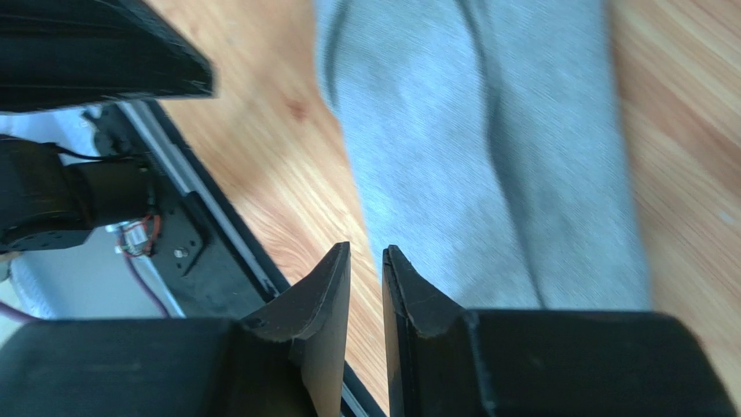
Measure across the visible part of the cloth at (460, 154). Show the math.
Actual span ~ 15.1 cm
Endpoints: (348, 154), (624, 154)
Span in the image = 624 - 348 = 276 px
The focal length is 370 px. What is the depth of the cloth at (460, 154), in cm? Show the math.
Depth = focal length * actual span / span in the image = 370 * 15.1 / 276 = 20.2 cm
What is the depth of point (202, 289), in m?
0.380
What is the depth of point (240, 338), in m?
0.037
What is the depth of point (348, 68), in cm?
23.6
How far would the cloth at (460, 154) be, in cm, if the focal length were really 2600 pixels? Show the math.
Depth = focal length * actual span / span in the image = 2600 * 15.1 / 276 = 142.2 cm
